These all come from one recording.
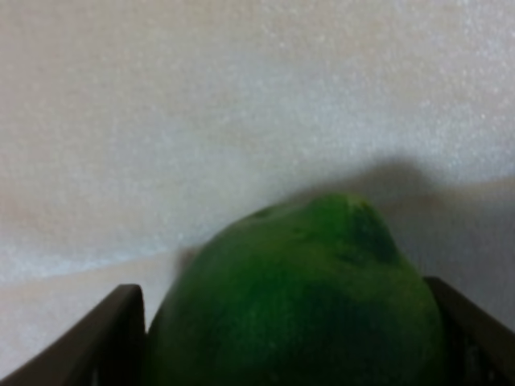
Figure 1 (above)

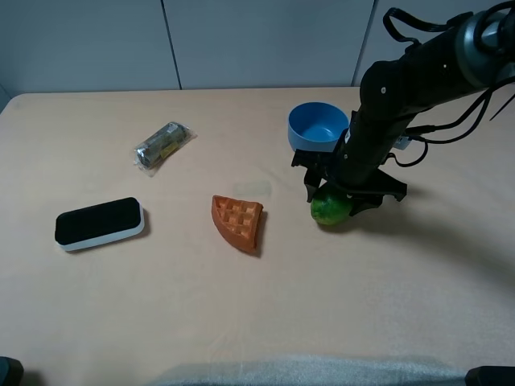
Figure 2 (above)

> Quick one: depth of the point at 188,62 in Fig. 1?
12 centimeters
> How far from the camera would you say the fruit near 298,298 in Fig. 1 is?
8 centimeters
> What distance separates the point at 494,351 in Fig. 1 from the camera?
9 centimeters
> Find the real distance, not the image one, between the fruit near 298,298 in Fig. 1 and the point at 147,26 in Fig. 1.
8 centimeters
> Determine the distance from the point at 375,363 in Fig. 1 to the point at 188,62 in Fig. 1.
8 centimeters
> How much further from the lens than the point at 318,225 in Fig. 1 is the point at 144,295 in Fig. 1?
5 centimeters
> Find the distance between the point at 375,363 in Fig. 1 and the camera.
8 centimeters
